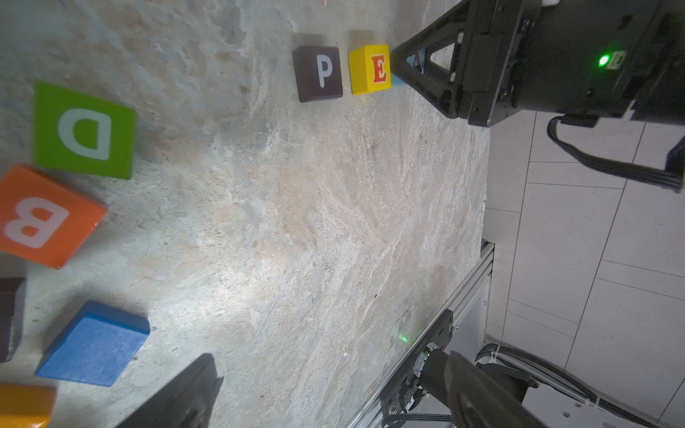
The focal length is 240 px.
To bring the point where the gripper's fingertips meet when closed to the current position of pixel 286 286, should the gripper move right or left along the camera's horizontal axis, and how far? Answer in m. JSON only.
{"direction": "left", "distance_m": 0.038}

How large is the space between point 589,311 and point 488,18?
0.616 metres

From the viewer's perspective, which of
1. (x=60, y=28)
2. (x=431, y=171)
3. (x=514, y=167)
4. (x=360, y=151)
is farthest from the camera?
(x=514, y=167)

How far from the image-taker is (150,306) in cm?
13.6

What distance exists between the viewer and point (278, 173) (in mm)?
170

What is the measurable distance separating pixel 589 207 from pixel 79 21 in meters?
0.650

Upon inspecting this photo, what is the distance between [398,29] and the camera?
214mm

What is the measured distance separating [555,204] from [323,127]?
1.676 ft

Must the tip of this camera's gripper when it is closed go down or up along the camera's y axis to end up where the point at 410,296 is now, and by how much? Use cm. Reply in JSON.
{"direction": "down", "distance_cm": 4.5}

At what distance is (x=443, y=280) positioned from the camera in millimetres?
410

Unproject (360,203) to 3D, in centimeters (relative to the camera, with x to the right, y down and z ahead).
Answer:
(2.8, -1.9, 23.2)

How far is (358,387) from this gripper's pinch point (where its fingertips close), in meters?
0.254

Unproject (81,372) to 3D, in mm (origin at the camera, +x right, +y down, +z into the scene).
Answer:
(-117, 64, 111)

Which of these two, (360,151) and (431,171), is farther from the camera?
(431,171)

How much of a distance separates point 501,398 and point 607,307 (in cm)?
63.0

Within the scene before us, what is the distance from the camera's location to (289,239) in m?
0.188

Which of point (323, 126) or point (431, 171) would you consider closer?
point (323, 126)

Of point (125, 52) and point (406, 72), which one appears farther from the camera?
point (406, 72)

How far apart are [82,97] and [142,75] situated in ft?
0.095

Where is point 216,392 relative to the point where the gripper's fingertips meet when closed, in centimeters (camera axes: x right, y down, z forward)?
(-4.7, 1.3, 0.1)

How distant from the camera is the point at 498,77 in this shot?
14.2cm

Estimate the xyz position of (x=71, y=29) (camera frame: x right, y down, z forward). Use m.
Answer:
(-0.106, -0.075, 0.097)

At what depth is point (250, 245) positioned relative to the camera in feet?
0.550

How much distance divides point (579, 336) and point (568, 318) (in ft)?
0.140

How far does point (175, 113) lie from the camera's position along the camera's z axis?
0.409 ft

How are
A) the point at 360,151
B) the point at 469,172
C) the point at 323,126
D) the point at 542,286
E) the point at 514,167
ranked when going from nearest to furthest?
the point at 323,126
the point at 360,151
the point at 469,172
the point at 514,167
the point at 542,286

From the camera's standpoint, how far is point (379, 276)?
0.920 feet
